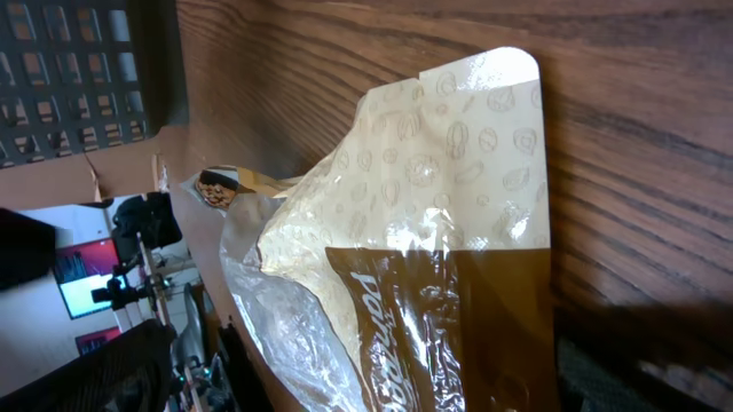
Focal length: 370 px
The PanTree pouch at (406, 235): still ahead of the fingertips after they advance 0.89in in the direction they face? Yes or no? no
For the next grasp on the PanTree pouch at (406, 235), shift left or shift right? right
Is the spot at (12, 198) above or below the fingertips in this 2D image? above
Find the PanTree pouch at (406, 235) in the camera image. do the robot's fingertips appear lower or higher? lower
